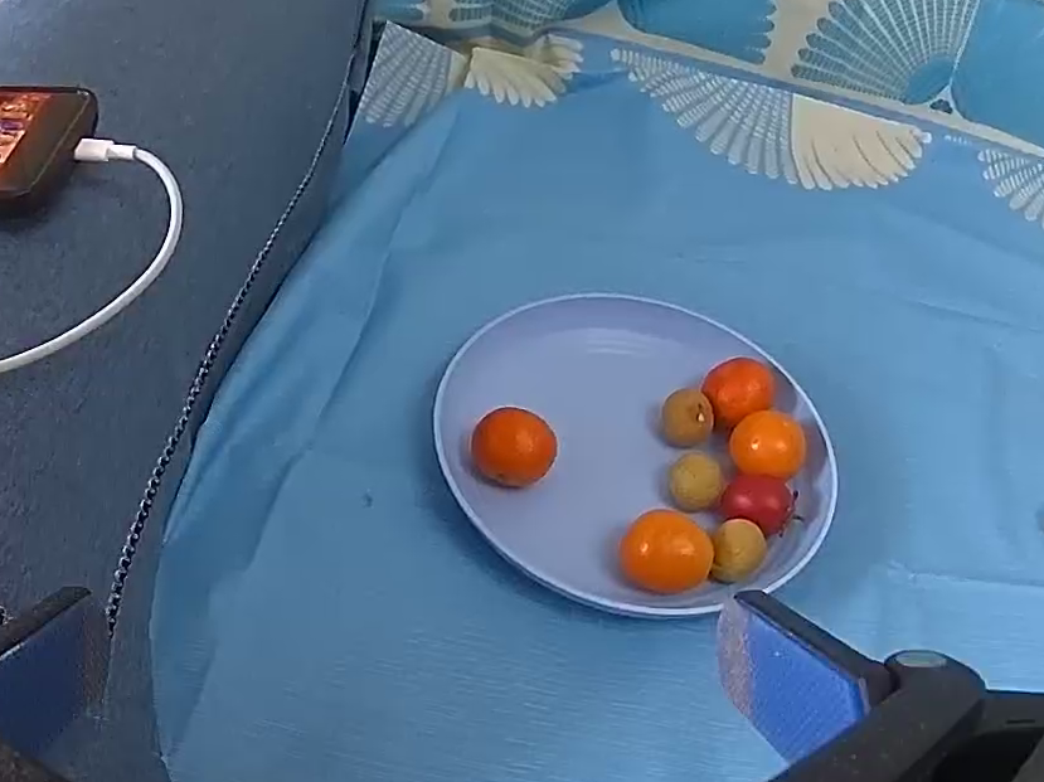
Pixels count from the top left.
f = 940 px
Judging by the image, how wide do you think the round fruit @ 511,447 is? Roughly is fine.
approx. 4 cm
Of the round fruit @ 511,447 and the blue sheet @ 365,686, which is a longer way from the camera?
the round fruit
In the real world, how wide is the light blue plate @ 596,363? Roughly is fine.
approx. 19 cm
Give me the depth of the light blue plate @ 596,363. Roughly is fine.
approx. 47 cm
